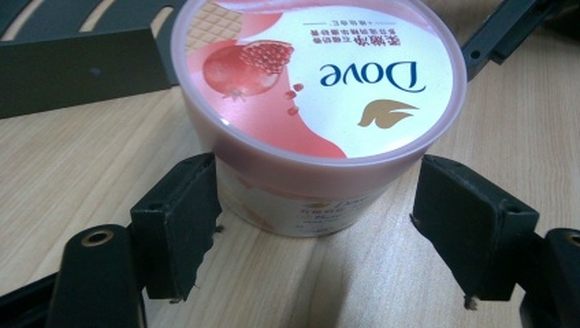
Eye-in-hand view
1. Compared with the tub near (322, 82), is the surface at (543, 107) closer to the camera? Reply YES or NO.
NO
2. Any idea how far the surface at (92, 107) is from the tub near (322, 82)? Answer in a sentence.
Taking depth into account, the surface at (92, 107) and the tub near (322, 82) are 14.3 cm apart.
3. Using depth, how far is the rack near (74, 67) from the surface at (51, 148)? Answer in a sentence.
distance from the rack near (74, 67) to the surface at (51, 148) is roughly 4.3 cm
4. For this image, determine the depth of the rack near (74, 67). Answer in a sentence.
The rack near (74, 67) appears at a camera distance of 14.0 cm.
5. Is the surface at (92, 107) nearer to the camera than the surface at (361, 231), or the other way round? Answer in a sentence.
In the depth comparison of the surface at (361, 231) and the surface at (92, 107), the closer one is the surface at (361, 231).
